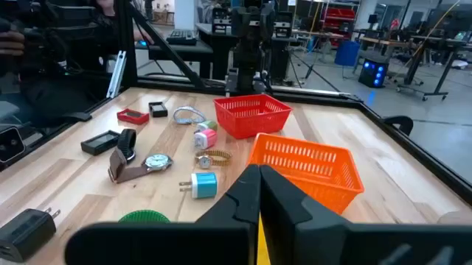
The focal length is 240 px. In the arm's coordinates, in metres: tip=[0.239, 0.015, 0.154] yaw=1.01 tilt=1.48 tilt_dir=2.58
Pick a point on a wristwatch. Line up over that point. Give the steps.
Wristwatch: at (147, 162)
Where the gripper would land: below the image
Gap right in the image: about -0.138 m
Gap up in the image: about 0.233 m
Image right, in the arm's axes = (cos(yaw), sin(yaw)) = (cos(1.01), sin(1.01)) = (0.532, 0.847)
Image up, in the arm's axes = (-sin(yaw), cos(yaw)) = (-0.847, 0.532)
Move = gap right * image right + gap up * image up = -0.138 * (0.532, 0.847) + 0.233 * (-0.847, 0.532) = (-0.271, 0.007) m
New position = tip + move = (0.239, 0.015) + (-0.271, 0.007) = (-0.032, 0.022) m
Distance to move = sqrt((-0.271)^2 + 0.007^2) = 0.271 m
Lined up before the move (within 0.02 m)? 0.271 >= 0.02, so no
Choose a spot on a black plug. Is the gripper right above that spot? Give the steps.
Black plug: at (30, 225)
Where the gripper would land: below the image
Gap right in the image: about -0.202 m
Gap up in the image: about 0.081 m
Image right, in the arm's axes = (cos(yaw), sin(yaw)) = (cos(1.01), sin(1.01)) = (0.532, 0.847)
Image up, in the arm's axes = (-sin(yaw), cos(yaw)) = (-0.847, 0.532)
Move = gap right * image right + gap up * image up = -0.202 * (0.532, 0.847) + 0.081 * (-0.847, 0.532) = (-0.176, -0.128) m
New position = tip + move = (0.239, 0.015) + (-0.176, -0.128) = (0.063, -0.113) m
Distance to move = sqrt((-0.176)^2 + (-0.128)^2) = 0.218 m
Lined up (within 0.02 m)? 0.218 >= 0.02, so no
